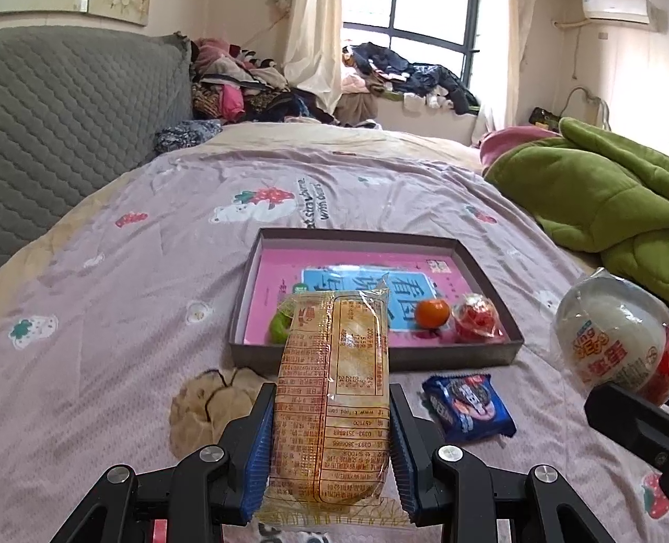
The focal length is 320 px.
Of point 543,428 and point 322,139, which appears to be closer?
point 543,428

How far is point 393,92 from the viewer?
2.51 meters

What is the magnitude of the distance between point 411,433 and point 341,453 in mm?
22

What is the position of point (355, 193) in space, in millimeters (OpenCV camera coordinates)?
(44, -165, 668)

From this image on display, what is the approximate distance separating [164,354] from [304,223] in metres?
0.33

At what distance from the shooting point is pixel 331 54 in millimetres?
2103

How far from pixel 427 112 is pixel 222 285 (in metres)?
2.83

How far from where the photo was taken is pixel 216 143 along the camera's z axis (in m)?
1.13

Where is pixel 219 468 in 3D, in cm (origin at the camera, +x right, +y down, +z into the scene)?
(-3.0, 4.9, 6.8)

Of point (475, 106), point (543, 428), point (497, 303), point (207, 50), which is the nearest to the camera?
point (543, 428)

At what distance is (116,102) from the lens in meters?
0.80

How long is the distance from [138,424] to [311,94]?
7.667ft

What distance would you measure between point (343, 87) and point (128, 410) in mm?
2672

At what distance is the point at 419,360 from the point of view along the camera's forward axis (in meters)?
0.29

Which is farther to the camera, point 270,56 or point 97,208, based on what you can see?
point 270,56

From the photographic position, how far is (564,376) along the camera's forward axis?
0.28 metres

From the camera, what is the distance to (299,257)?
1.465 ft

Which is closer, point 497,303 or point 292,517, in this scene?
point 292,517

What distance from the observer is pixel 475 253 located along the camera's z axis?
0.51 metres

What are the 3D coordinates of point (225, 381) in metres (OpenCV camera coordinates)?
(-0.082, 0.081, 0.221)

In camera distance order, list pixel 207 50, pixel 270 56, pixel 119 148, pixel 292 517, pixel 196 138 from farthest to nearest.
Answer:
pixel 270 56 → pixel 207 50 → pixel 196 138 → pixel 119 148 → pixel 292 517

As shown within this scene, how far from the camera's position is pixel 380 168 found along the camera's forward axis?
849 mm

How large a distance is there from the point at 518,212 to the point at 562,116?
9.908 ft
